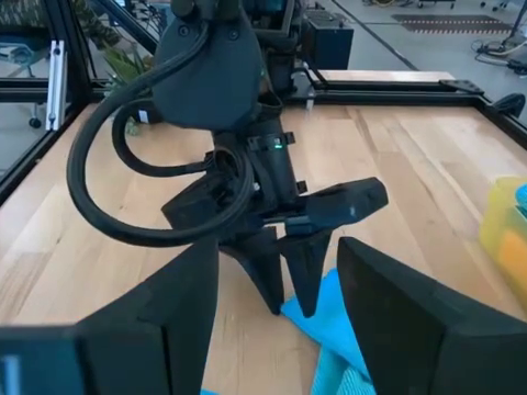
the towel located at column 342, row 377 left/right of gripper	right
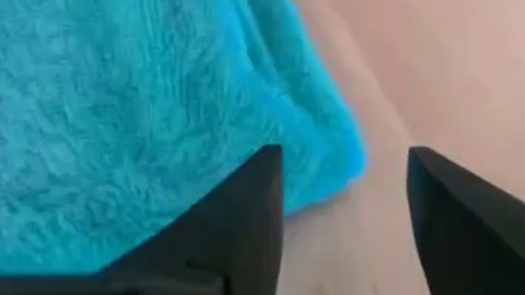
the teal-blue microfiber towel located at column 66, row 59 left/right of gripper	left
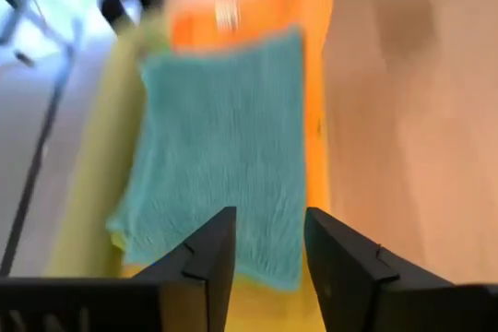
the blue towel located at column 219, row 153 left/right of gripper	left
